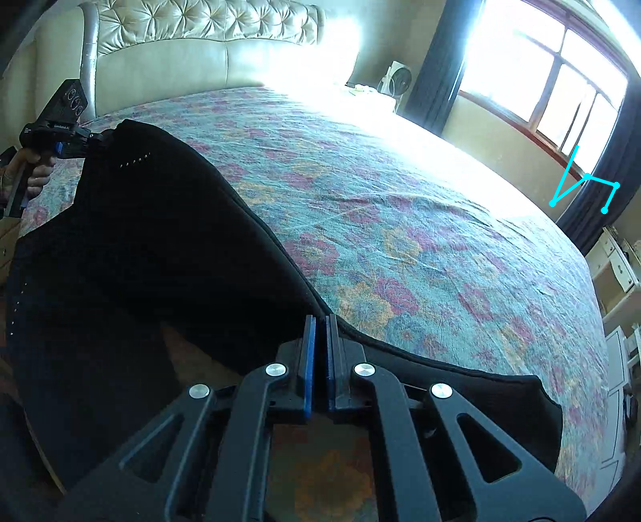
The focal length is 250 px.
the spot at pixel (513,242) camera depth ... 0.56 meters
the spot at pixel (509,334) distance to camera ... 0.32 meters
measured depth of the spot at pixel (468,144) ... 2.16 meters
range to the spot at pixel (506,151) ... 1.91 meters
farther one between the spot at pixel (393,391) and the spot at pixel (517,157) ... the spot at pixel (517,157)
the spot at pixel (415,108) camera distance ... 2.21 meters
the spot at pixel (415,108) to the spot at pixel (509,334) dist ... 2.73 meters
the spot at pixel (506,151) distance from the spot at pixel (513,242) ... 2.28 meters
